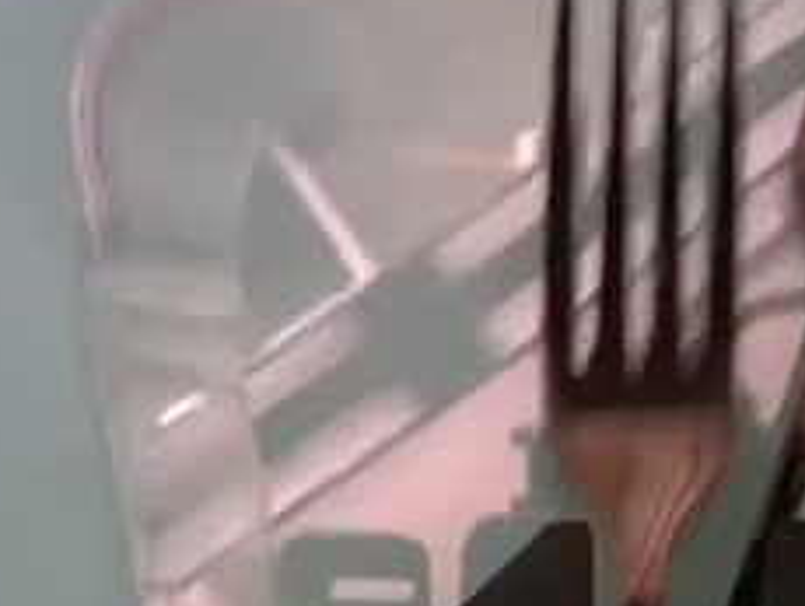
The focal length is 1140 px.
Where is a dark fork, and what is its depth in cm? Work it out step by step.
Position in the image: (642, 404)
Edge pixels: (561, 464), (726, 464)
Size in pixels = 726 − 561 = 165 px
Actual size ≈ 2.0 cm
Distance = focal length × actual size ÷ size in pixels = 1140 × 2.0 ÷ 165 = 13.8 cm
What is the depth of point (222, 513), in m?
0.145
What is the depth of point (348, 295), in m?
0.147
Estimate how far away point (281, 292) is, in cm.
14.7
